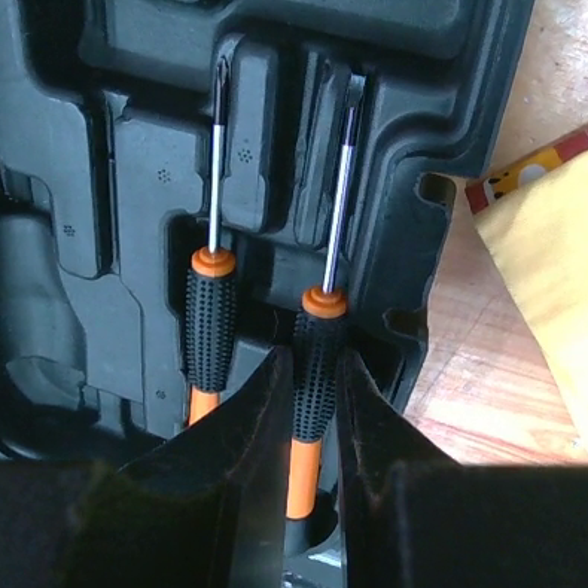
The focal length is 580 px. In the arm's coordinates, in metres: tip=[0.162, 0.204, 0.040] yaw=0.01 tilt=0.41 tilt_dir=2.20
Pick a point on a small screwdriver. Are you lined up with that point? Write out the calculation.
Small screwdriver: at (320, 322)
Spot straight below the gripper: (315, 363)
Offset right in the picture ≈ 0.003 m
Offset up in the picture ≈ 0.018 m
Picture right, in the arm's axes = (cos(yaw), sin(yaw)) = (cos(0.01), sin(0.01)) = (1.000, 0.010)
Picture up, in the arm's axes = (-sin(yaw), cos(yaw)) = (-0.010, 1.000)
Move = offset right * picture right + offset up * picture up = 0.003 * (1.000, 0.010) + 0.018 * (-0.010, 1.000) = (0.003, 0.018) m
Target = tip + move = (0.162, 0.204) + (0.003, 0.018) = (0.165, 0.222) m
Distance to move = sqrt(0.003^2 + 0.018^2) = 0.018 m
Lined up (within 0.02 m)? 0.018 < 0.02, so yes
